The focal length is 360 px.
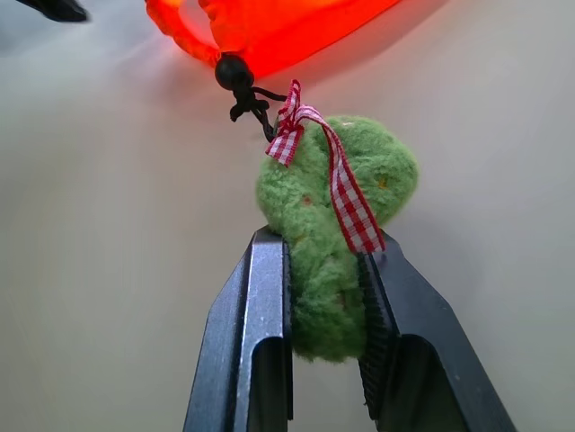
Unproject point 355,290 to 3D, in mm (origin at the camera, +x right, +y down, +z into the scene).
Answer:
(15, 15, 73)

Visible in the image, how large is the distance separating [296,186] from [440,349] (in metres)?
0.047

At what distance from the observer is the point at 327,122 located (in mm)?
100

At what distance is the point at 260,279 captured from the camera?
6.8 cm

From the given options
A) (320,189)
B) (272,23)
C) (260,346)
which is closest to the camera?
(260,346)

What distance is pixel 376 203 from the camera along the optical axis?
8.9cm

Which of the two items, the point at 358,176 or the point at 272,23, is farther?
the point at 272,23

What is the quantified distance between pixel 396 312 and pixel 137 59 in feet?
0.849

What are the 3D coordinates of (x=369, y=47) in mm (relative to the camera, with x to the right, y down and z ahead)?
(51, -98, 206)

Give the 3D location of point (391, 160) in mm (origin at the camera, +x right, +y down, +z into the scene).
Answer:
(29, -15, 94)

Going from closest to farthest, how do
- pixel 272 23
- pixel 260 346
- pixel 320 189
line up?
pixel 260 346 → pixel 320 189 → pixel 272 23

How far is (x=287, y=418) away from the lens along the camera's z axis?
6.5 centimetres

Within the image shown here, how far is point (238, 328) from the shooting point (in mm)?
62

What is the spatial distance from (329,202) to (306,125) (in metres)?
0.026

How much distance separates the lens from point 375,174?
92 mm

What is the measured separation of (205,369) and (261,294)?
16mm

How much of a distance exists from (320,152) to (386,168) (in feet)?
0.059

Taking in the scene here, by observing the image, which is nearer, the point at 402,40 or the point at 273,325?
the point at 273,325

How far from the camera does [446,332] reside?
0.061 m

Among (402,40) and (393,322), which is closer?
(393,322)

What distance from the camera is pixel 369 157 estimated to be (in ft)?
0.311

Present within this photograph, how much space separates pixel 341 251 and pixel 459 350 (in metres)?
0.029

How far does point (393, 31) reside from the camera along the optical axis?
20.9cm
